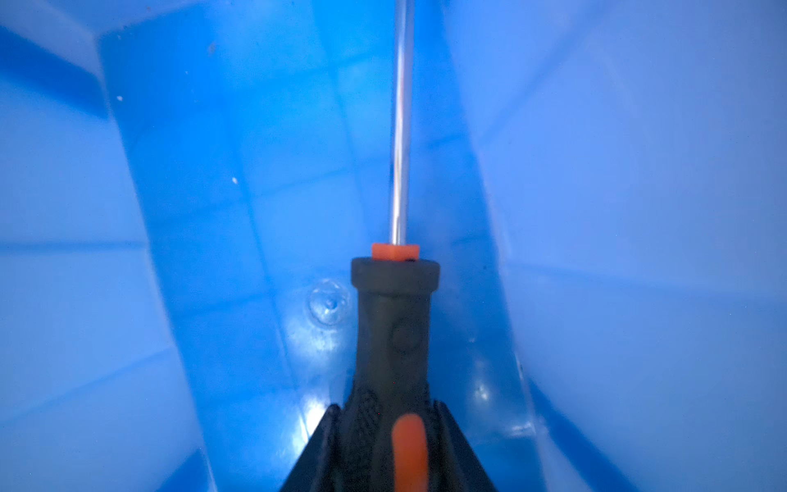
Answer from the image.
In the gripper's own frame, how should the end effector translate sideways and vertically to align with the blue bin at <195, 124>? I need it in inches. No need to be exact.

3 to the left / 3 up

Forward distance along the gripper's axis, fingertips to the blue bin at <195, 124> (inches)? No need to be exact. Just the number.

2

